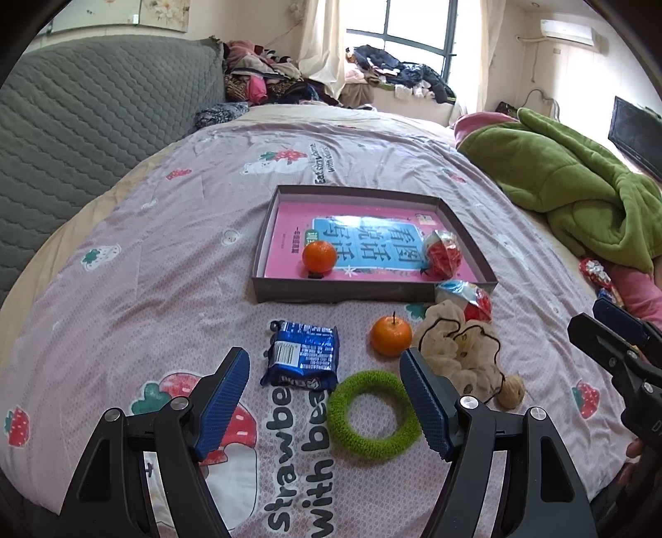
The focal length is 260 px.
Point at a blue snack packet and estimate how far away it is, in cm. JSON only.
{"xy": [301, 355], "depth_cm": 20.6}
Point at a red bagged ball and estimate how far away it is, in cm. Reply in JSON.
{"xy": [444, 253], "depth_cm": 28.5}
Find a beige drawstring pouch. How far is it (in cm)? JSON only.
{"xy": [459, 352], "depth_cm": 19.9}
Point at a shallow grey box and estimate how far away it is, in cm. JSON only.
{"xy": [331, 296], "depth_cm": 27.4}
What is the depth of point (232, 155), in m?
0.572
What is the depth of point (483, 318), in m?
0.216
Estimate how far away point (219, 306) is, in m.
0.258
